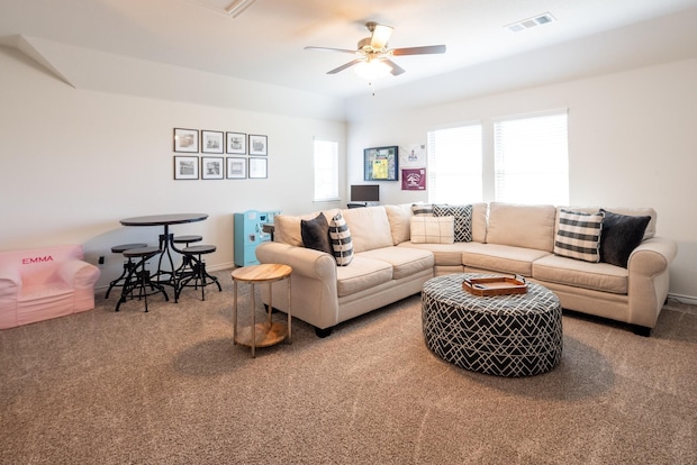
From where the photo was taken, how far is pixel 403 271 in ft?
11.8

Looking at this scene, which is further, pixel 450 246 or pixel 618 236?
pixel 450 246

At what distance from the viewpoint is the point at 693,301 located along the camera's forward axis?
3646 mm

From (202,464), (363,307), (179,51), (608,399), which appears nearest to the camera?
(202,464)

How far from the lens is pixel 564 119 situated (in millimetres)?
4359

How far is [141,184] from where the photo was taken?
458cm

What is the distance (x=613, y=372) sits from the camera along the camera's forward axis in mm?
2377

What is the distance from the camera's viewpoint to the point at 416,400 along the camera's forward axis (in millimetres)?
2107

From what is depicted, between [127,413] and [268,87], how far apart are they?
15.3ft

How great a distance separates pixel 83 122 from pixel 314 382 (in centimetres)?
402

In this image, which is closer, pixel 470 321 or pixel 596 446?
pixel 596 446

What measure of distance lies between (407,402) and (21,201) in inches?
173

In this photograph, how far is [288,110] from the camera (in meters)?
5.94

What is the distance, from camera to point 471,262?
397cm

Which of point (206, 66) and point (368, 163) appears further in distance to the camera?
point (368, 163)

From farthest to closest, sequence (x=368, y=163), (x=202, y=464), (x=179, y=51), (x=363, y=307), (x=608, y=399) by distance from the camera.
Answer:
(x=368, y=163)
(x=179, y=51)
(x=363, y=307)
(x=608, y=399)
(x=202, y=464)

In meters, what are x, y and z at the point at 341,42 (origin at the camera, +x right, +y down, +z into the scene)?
(-0.08, -2.05, 3.86)

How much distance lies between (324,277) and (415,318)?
1066mm

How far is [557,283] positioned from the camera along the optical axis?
3.36 m

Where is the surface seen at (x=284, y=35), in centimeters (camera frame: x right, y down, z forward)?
(-65, -202, 368)

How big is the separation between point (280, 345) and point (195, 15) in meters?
2.98

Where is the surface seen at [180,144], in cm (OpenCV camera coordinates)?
(-228, -120, 487)

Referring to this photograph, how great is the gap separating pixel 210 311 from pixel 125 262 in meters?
1.65
